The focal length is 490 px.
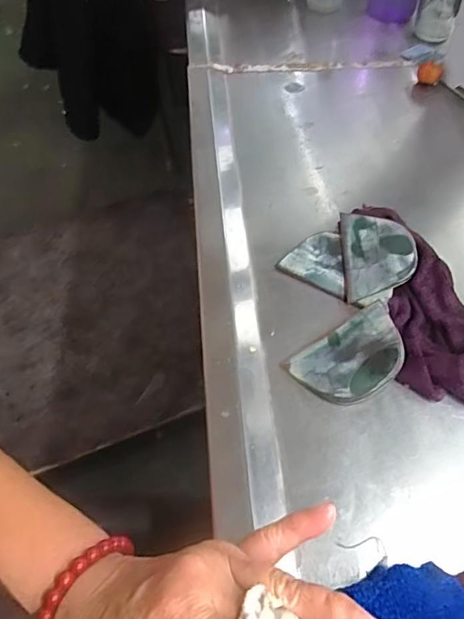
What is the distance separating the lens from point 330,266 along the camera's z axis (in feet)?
1.323

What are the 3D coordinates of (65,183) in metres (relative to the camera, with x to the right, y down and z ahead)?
(-0.512, -0.400, 1.561)

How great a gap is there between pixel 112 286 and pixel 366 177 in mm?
721

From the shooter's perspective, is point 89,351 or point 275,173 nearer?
point 275,173

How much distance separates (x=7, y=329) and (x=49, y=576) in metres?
0.939

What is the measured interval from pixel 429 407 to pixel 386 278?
4.08 inches

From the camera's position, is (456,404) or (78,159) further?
(78,159)

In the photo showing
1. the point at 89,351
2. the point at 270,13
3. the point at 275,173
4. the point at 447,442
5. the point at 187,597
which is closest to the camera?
the point at 187,597

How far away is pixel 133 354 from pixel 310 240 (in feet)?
2.285

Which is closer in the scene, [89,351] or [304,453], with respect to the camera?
[304,453]

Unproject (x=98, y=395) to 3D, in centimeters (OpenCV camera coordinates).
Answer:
(-25.0, 15.9, 100.3)

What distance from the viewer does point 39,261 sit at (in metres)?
1.177

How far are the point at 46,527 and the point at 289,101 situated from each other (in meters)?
0.473

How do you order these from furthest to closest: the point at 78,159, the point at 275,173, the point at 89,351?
the point at 78,159 → the point at 89,351 → the point at 275,173

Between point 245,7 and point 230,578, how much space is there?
0.764m

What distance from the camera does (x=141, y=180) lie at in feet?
5.027

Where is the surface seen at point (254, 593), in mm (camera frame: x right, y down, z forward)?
(11, 120, 226)

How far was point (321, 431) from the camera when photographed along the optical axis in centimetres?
33.7

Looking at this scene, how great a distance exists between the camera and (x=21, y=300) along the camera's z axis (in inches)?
45.45

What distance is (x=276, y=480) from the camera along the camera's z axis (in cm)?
32.0

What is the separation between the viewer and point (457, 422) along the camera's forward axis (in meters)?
0.332

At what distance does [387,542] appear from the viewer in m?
0.298

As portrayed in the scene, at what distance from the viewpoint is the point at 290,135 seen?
1.755 feet
